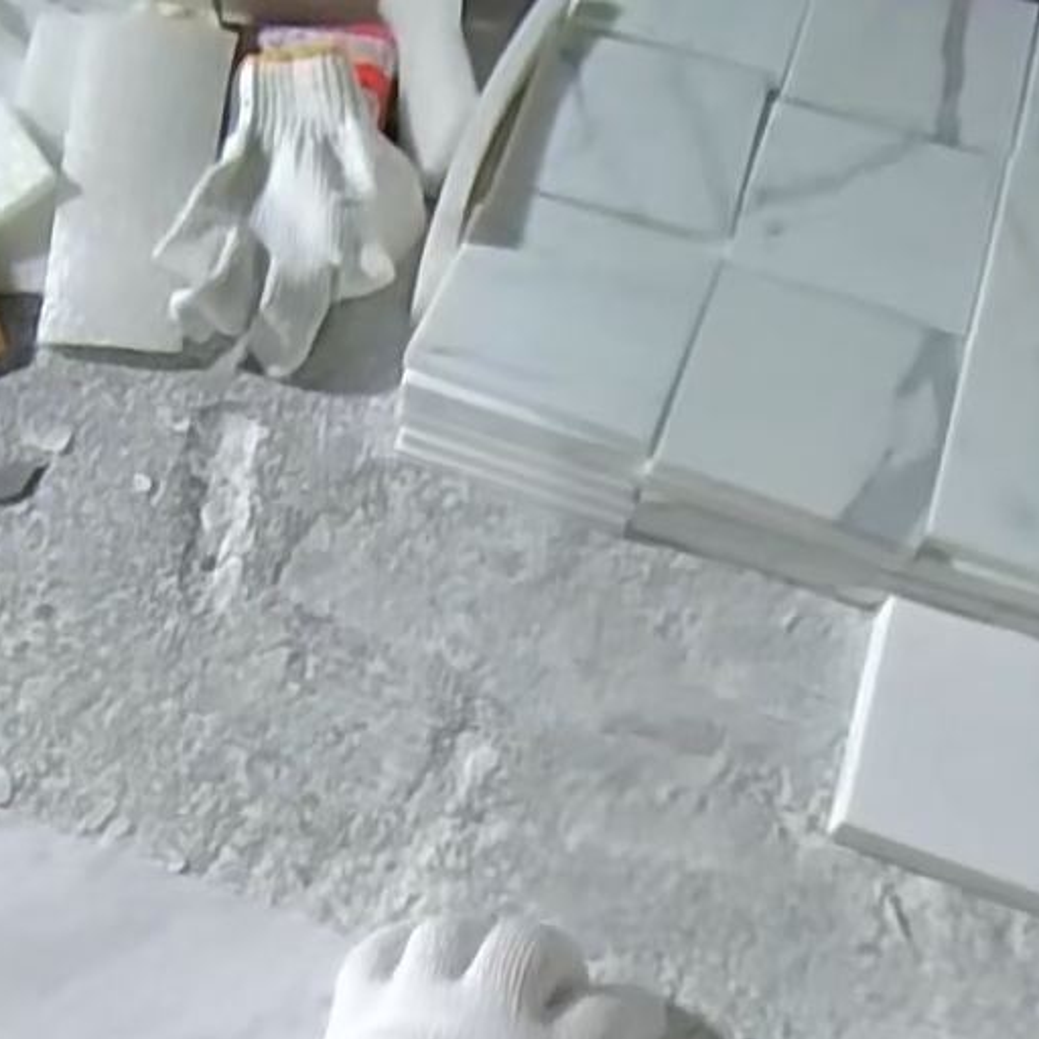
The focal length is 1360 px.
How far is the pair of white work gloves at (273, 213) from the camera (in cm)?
61.6
